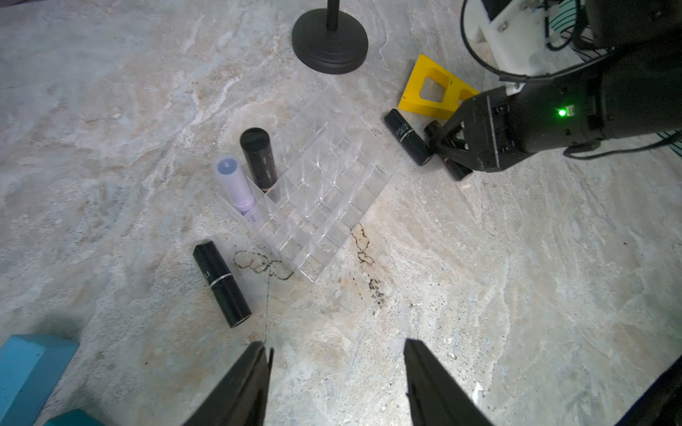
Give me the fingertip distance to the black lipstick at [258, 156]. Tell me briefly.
Estimated at 13.1cm.
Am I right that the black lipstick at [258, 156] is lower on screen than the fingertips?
No.
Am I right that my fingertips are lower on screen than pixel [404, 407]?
No.
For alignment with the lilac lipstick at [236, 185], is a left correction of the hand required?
yes
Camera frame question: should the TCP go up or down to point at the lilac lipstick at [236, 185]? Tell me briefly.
The answer is up.
